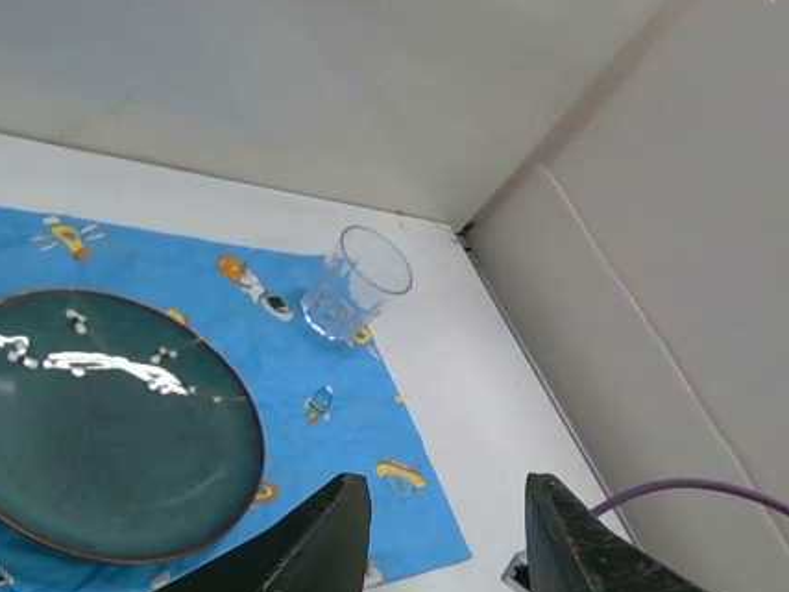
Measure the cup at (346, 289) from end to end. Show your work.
Physical size: about 12.2 cm
Endpoints: (310, 326), (393, 243)
Size in pixels = sqrt((393 - 310)^2 + (326 - 243)^2) = 117 px
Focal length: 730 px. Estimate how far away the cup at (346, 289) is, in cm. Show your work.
Distance from the camera = focal length * physical size / size in pixels = 730 * 12.2 / 117 = 76.1 cm
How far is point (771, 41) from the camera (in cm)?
82.2
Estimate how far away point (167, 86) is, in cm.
63.1
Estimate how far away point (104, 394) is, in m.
0.512
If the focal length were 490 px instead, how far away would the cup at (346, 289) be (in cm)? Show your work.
Distance from the camera = focal length * physical size / size in pixels = 490 * 12.2 / 117 = 51.1 cm
